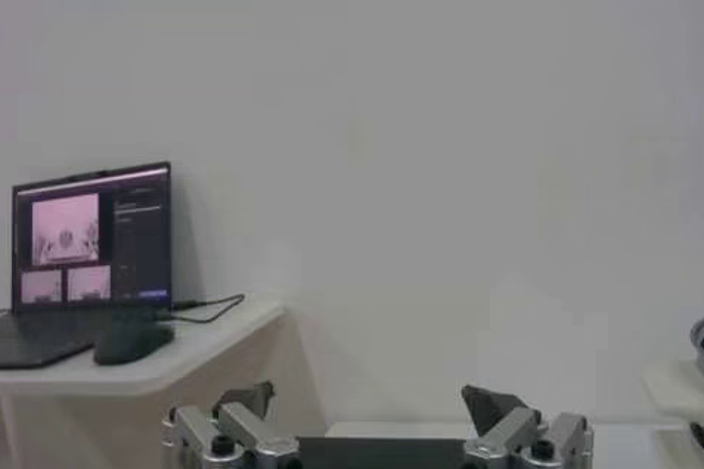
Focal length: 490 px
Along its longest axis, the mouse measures 90 millimeters.
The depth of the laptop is 852 millimeters.
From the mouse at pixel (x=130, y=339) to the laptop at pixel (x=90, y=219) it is 394 millimeters.
